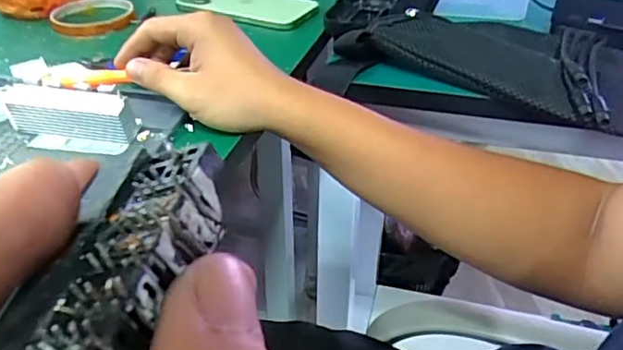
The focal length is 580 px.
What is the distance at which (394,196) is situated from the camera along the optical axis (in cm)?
39.8

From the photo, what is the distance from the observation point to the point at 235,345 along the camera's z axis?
79 millimetres

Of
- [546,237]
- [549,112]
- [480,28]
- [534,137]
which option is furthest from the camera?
[480,28]

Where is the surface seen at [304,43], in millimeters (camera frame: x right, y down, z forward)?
(-7, -140, 611)

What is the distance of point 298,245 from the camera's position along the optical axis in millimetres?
1285

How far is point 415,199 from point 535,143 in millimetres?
175

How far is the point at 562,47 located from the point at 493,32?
0.06 meters

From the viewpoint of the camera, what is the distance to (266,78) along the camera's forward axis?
38.7cm

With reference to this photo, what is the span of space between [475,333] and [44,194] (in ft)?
1.49

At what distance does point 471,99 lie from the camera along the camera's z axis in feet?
1.57

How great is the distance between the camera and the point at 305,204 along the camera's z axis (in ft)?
4.94

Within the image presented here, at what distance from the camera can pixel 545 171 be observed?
15.84 inches

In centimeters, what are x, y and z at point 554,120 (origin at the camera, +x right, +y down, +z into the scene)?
(19.3, -4.4, 46.1)

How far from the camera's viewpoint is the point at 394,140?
0.40 metres

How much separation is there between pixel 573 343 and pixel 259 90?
0.32 meters

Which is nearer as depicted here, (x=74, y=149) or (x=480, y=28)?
(x=74, y=149)

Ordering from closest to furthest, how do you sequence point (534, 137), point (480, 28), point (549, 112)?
1. point (549, 112)
2. point (534, 137)
3. point (480, 28)

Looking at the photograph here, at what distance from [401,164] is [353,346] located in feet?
0.59

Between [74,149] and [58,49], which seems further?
[58,49]

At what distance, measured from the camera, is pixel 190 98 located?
38.8cm

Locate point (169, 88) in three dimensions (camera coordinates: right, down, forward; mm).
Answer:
(-98, -60, 397)

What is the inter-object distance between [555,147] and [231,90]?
298mm

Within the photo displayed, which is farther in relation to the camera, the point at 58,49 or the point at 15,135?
the point at 58,49
